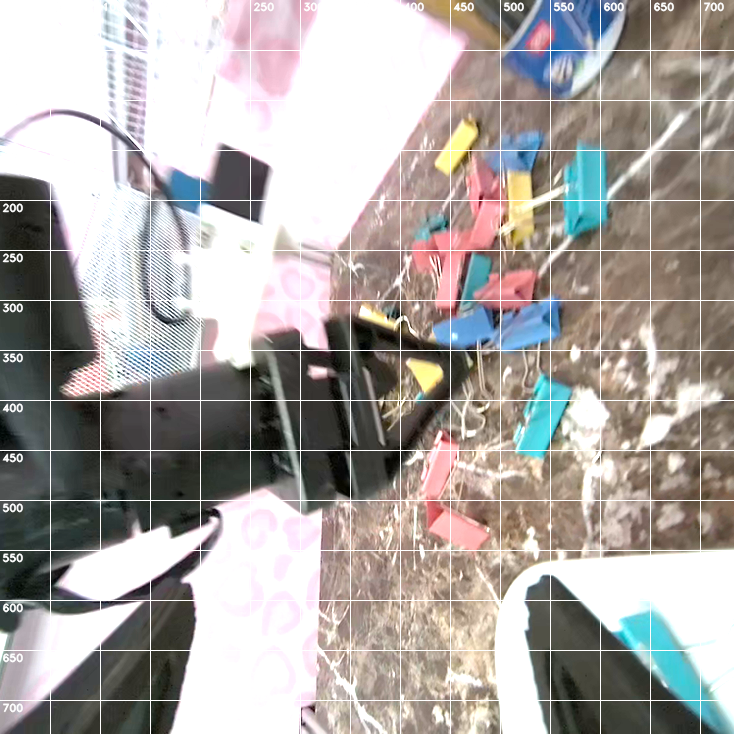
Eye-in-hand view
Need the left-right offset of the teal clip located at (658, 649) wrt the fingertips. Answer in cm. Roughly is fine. It comes to 14 cm right.
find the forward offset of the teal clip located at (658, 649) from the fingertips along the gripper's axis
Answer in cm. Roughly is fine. Around 6 cm forward.
